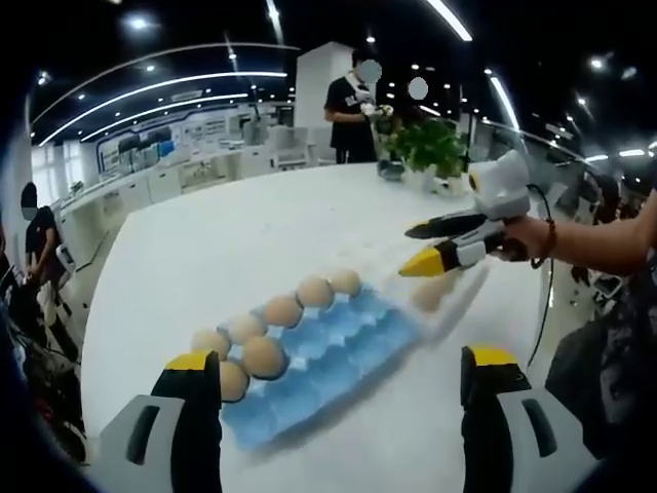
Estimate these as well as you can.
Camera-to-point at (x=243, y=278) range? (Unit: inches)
13.9 in

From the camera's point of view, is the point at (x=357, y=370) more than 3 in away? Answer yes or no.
yes

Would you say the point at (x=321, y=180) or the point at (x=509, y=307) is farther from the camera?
the point at (x=321, y=180)

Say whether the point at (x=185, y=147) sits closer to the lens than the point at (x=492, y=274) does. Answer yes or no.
no

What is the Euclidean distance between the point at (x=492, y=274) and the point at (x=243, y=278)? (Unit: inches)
19.5 in

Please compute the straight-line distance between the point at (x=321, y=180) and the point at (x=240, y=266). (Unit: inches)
26.1 in

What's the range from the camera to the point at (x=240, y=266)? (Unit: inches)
15.0 in

